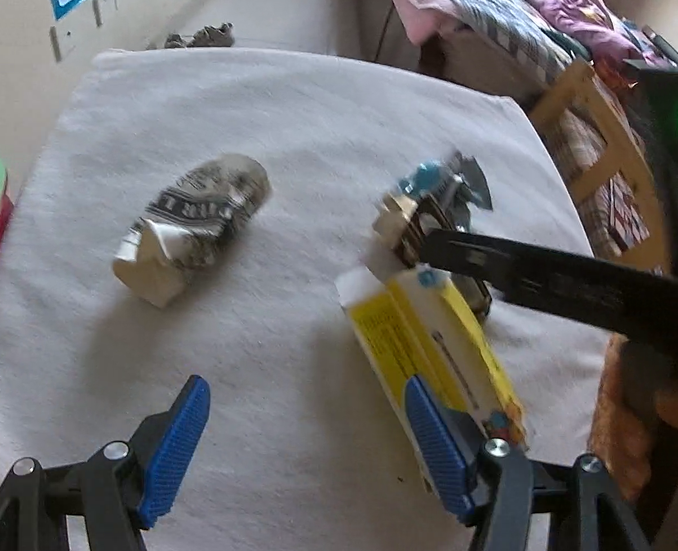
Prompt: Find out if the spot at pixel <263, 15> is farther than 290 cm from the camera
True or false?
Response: false

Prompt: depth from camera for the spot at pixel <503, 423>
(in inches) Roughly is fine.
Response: 6

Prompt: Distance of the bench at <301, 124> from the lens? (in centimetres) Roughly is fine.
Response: 26

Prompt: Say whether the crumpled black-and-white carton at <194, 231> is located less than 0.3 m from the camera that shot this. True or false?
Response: true

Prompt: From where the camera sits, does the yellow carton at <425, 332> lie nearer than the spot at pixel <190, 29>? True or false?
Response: true

